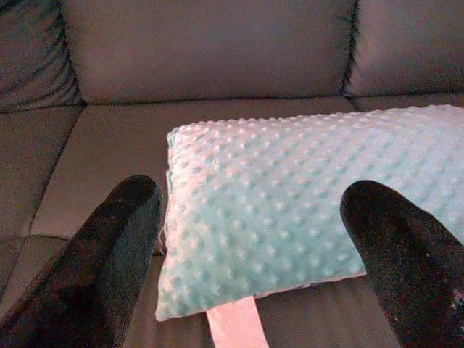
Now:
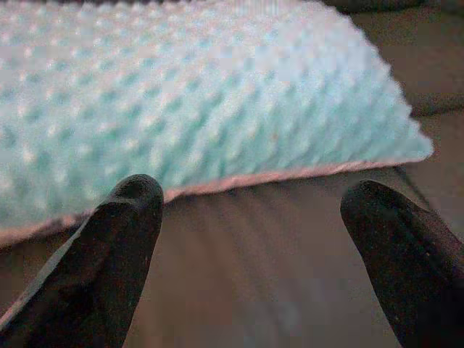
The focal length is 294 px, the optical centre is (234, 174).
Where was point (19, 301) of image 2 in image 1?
on the gripper
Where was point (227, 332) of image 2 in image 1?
out of view
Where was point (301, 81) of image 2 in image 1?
hidden
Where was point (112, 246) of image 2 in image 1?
on the gripper
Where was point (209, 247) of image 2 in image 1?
[305, 321]
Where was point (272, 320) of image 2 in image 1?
out of view
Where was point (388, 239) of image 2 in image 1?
on the gripper
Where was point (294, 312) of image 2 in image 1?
out of view
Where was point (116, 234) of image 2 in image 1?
on the gripper
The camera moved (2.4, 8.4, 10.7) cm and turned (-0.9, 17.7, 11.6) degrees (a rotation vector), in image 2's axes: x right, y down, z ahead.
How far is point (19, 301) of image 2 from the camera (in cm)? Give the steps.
Match in image 1: it moves with the camera, so can't triangulate
Depth ≈ 5.5 cm
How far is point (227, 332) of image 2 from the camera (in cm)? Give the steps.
Match in image 1: out of view, so can't triangulate
Depth ≈ 17.4 cm
